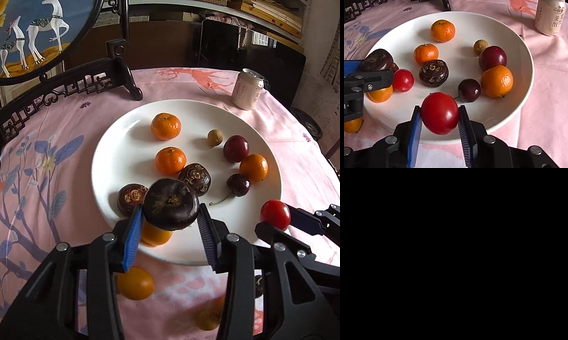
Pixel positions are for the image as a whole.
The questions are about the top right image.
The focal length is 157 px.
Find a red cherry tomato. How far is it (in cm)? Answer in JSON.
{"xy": [440, 113], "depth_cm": 10.4}
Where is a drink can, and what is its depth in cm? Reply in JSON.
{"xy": [550, 13], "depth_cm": 23.7}
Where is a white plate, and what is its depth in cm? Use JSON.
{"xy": [524, 47], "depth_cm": 20.8}
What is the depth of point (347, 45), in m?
0.343
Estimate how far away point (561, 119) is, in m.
0.152
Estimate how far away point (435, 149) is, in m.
0.159
